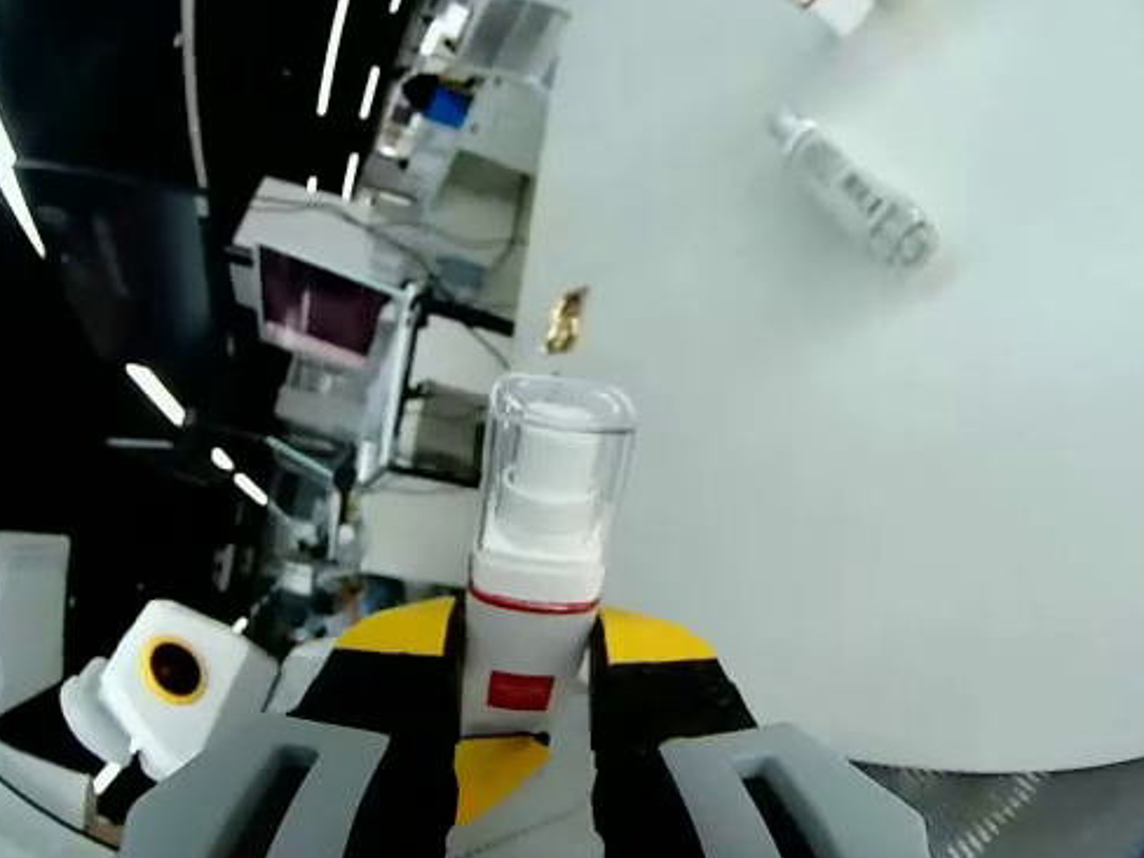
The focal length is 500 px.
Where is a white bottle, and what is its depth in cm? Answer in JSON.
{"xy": [556, 432], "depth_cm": 8.6}
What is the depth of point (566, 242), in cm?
54.1
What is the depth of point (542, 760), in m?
0.097
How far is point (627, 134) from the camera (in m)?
0.453
